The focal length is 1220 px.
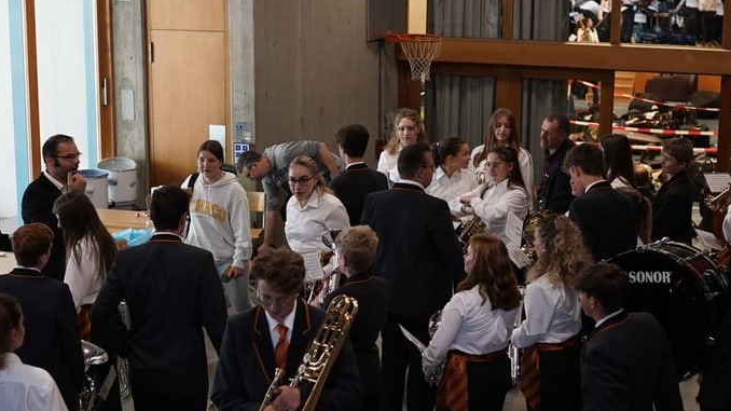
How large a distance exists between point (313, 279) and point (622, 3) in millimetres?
6064

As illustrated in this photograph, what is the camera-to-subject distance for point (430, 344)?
591 centimetres

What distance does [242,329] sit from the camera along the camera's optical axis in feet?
15.2

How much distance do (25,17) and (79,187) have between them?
10.4ft

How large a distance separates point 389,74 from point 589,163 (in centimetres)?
565

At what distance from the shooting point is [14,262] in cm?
805

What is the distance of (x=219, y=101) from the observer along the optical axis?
10691 millimetres

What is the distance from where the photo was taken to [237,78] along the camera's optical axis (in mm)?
10522

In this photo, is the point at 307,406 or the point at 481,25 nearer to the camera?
the point at 307,406

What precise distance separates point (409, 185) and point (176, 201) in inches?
70.5

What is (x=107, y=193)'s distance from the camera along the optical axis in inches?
403

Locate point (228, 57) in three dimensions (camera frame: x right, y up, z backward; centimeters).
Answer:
(-120, 129, -1060)

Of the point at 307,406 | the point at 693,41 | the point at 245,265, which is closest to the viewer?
the point at 307,406

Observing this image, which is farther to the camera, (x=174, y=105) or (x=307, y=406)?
(x=174, y=105)

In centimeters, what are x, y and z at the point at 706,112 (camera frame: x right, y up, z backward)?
(365, 99, -1318)

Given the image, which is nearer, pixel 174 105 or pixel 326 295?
pixel 326 295

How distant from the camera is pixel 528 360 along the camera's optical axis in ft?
19.8

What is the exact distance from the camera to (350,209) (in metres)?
7.94

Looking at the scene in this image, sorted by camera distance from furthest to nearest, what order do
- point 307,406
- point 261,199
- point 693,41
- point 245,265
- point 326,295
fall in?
point 693,41, point 261,199, point 245,265, point 326,295, point 307,406

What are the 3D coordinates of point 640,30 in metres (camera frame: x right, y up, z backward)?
(2.73, 1.73, -12.23)

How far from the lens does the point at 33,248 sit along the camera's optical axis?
5.30 metres

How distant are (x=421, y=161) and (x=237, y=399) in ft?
8.07

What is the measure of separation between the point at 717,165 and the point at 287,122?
171 inches
